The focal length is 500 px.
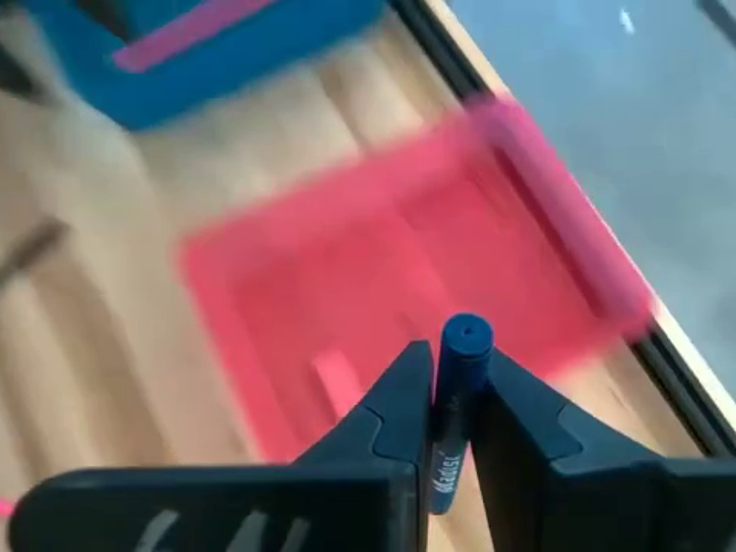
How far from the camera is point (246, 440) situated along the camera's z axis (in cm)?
35.0

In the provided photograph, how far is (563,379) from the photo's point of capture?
0.35 m

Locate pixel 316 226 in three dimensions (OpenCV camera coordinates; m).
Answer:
(-0.039, -0.038, 0.389)

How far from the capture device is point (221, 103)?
0.43 m

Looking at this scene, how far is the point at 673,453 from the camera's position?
0.34 meters

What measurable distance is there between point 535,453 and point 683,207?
5.131 feet

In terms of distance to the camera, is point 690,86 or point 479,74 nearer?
point 479,74

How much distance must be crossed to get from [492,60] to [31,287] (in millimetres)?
1435

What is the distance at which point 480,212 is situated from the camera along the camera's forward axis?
394mm

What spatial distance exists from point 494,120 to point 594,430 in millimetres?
357

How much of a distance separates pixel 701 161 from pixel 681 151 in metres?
0.07

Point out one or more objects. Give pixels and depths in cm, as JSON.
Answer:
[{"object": "blue pen", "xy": [462, 351], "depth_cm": 7.9}]

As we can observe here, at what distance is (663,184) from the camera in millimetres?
1361

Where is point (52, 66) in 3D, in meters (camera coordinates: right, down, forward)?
(-0.267, -0.178, 0.442)

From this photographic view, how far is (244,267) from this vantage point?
385 mm

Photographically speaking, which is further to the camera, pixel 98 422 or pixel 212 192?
pixel 212 192

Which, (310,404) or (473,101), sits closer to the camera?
(310,404)

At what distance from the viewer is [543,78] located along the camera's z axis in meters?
1.47
